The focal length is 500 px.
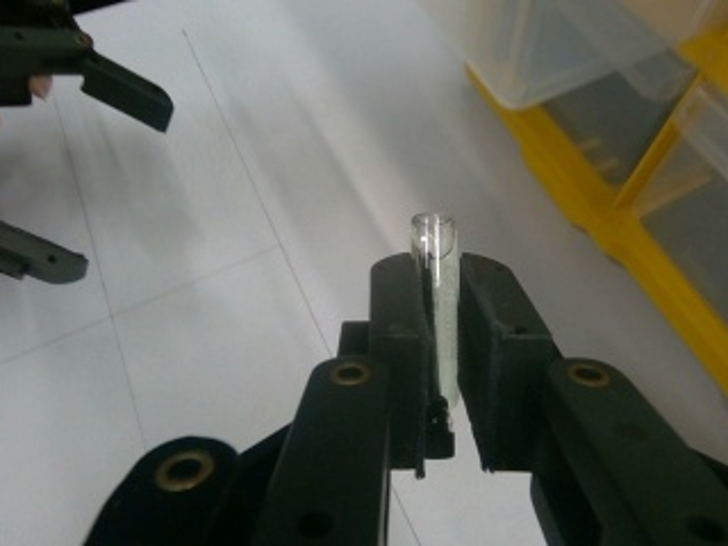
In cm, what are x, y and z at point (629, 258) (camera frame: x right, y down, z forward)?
(12.9, -0.7, 23.4)

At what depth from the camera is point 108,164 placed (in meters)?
0.30

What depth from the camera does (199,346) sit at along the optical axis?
0.25 m

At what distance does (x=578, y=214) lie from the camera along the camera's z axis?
252 mm

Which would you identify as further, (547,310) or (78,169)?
(78,169)

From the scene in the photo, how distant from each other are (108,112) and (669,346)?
351 mm

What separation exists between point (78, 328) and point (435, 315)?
0.23m

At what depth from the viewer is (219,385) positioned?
0.781 feet

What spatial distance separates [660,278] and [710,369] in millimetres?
45

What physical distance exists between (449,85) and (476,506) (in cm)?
24.7

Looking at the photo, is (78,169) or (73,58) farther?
(78,169)

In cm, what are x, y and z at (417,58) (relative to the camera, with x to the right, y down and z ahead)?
(3.6, -14.5, 33.1)

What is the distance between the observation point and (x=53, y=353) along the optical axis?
0.25 metres

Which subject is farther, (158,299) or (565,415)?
(158,299)

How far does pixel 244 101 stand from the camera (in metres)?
0.32

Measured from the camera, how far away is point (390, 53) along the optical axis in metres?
0.33

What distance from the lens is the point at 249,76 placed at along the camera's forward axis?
0.33m

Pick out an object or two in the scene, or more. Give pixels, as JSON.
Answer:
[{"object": "small clear glass tube", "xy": [435, 299]}]
